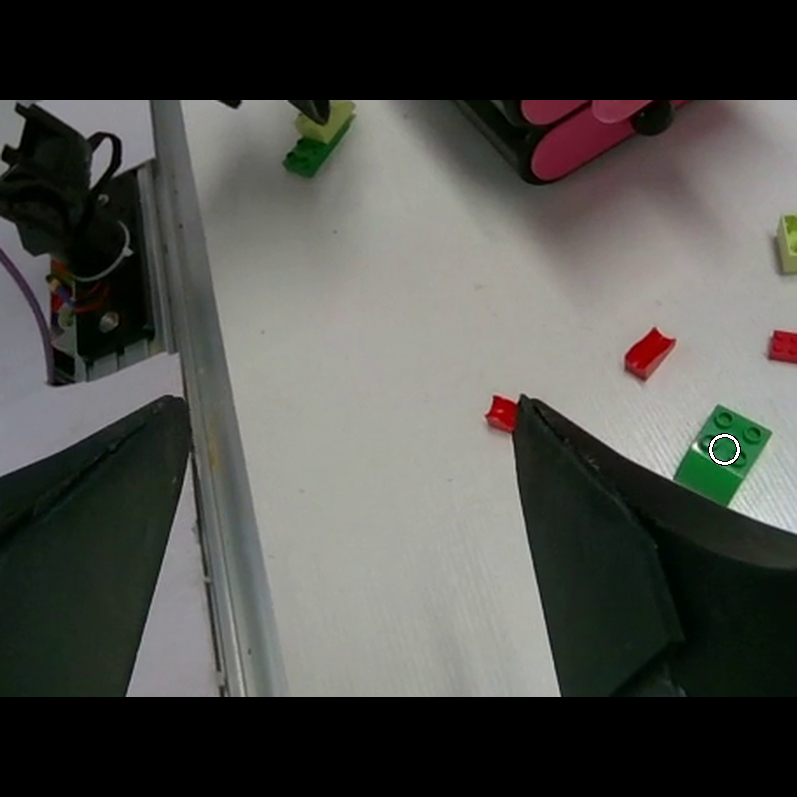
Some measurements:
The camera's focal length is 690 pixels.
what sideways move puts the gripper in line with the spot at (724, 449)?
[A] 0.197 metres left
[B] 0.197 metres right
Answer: B
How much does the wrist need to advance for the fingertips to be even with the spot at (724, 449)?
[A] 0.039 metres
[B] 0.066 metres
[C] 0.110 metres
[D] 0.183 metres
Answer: C
